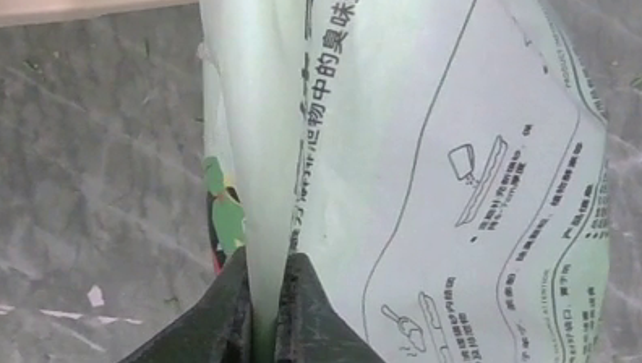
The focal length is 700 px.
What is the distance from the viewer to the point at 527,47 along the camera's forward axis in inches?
6.61

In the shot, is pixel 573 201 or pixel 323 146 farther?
pixel 573 201

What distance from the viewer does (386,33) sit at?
152mm

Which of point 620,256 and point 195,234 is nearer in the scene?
point 195,234

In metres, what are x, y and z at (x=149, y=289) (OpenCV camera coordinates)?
(-0.072, 0.045, 0.293)

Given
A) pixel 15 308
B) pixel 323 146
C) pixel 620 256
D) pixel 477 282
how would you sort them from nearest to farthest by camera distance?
1. pixel 323 146
2. pixel 477 282
3. pixel 15 308
4. pixel 620 256

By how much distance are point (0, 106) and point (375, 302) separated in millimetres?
190

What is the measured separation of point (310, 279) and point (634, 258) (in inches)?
9.60

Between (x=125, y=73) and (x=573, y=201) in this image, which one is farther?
(x=125, y=73)

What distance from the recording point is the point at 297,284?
0.12 m

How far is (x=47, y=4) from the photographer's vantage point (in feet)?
0.67

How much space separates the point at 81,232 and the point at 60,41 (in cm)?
7.9

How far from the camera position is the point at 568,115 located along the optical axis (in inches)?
7.09

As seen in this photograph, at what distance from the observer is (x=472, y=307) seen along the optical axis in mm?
188

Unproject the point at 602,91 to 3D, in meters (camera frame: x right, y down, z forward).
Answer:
(0.126, -0.040, 0.317)

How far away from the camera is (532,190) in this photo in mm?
184

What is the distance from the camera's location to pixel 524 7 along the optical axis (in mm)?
167

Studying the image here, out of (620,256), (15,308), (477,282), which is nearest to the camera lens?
(477,282)

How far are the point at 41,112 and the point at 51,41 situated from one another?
0.03 meters

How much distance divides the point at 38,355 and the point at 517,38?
9.08 inches

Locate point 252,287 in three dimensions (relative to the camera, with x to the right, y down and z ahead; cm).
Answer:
(-1.2, 1.8, 12.0)

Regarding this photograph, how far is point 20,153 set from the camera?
28.5cm

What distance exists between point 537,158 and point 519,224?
19mm
